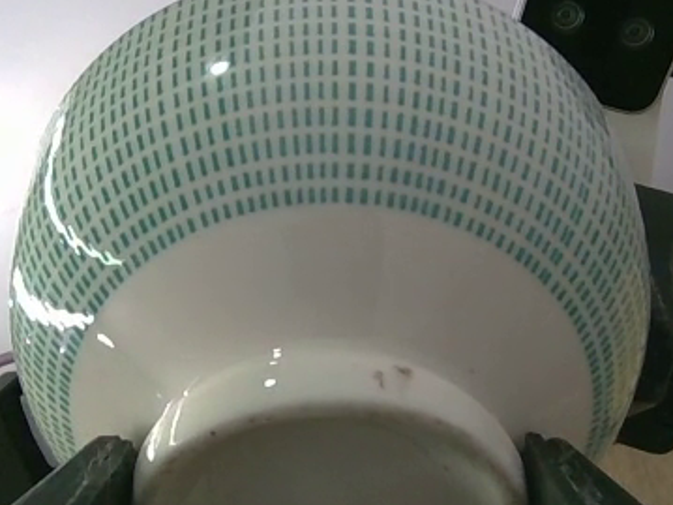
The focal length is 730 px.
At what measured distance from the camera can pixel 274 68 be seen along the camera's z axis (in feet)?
0.292

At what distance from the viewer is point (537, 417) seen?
0.319 feet

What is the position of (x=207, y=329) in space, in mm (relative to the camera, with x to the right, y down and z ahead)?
(-15, 9, 87)

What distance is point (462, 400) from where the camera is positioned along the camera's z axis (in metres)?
0.084

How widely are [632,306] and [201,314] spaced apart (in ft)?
0.206

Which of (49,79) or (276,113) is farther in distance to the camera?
(49,79)

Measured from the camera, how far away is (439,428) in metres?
0.080

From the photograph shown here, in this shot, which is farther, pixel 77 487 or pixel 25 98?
pixel 25 98

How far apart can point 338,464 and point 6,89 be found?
777 mm

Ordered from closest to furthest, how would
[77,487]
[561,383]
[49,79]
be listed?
[77,487]
[561,383]
[49,79]

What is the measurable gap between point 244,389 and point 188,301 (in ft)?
0.044

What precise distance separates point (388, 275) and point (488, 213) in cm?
1.5

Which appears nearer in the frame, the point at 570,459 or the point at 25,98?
the point at 570,459

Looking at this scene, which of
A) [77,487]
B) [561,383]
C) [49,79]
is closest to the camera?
[77,487]

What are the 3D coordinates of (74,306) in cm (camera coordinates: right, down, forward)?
(-3.5, 0.7, 9.6)

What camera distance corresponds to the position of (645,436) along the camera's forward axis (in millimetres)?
199

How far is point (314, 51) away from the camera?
0.090 metres

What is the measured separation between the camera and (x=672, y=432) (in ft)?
0.655

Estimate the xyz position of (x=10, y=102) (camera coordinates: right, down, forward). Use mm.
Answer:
(-344, -158, 753)

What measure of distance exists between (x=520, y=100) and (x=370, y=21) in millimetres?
22

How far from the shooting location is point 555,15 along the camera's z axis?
0.194 meters

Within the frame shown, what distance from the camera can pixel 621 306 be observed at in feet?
0.344

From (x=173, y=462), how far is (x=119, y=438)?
16 millimetres
